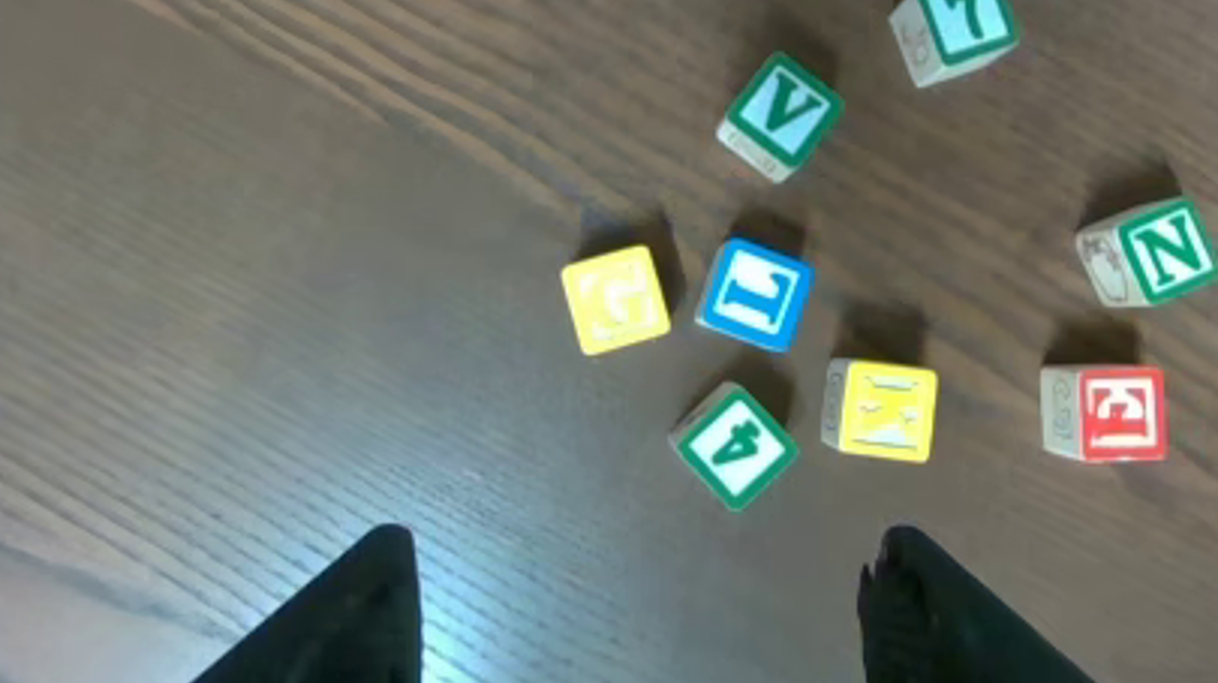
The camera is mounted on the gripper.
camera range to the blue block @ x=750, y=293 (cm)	32.3
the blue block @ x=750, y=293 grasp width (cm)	3.2
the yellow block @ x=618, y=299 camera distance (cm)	32.2
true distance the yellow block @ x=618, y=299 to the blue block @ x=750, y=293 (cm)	4.4
